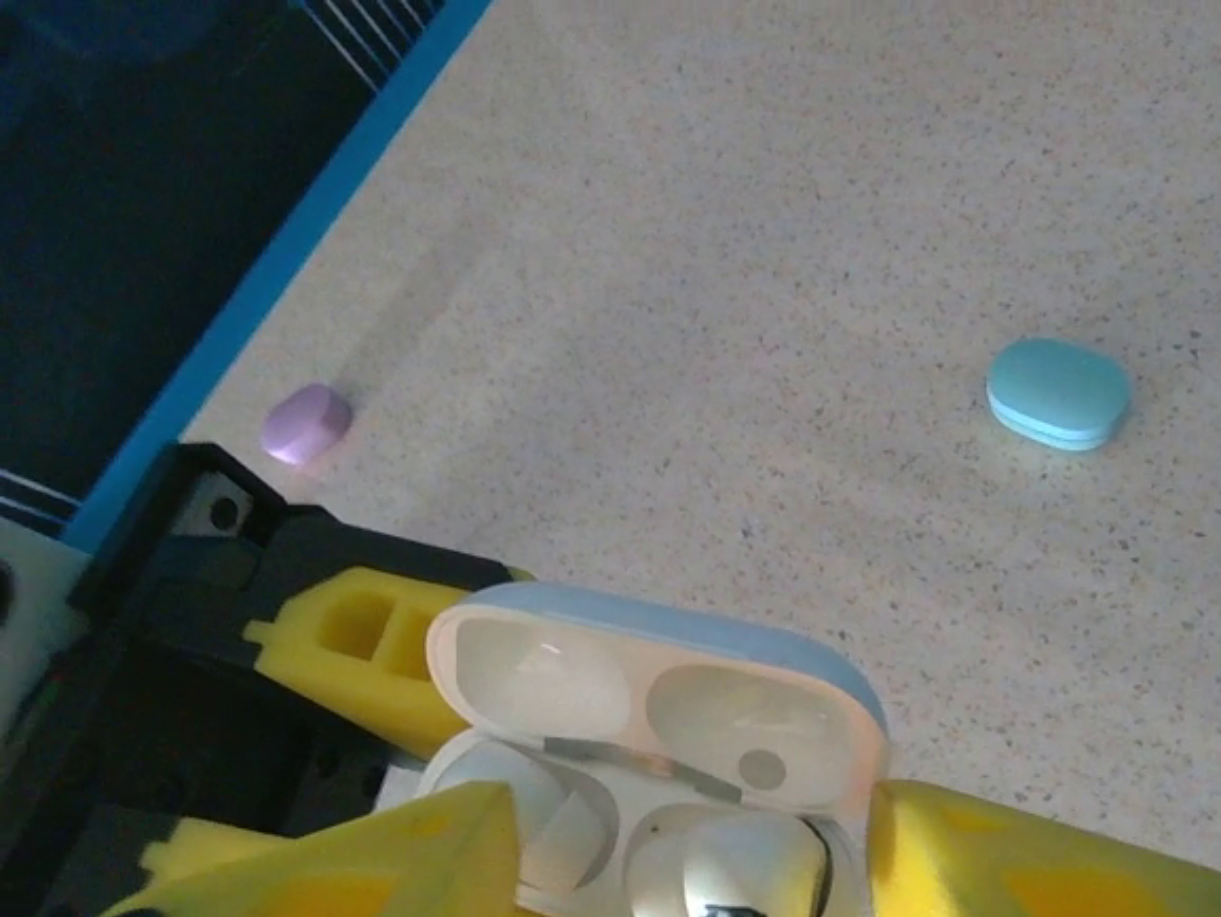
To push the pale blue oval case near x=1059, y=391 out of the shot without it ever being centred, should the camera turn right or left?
left
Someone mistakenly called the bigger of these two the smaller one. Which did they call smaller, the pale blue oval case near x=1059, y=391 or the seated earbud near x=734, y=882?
the pale blue oval case
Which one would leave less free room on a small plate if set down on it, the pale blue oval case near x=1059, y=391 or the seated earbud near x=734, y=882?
the pale blue oval case
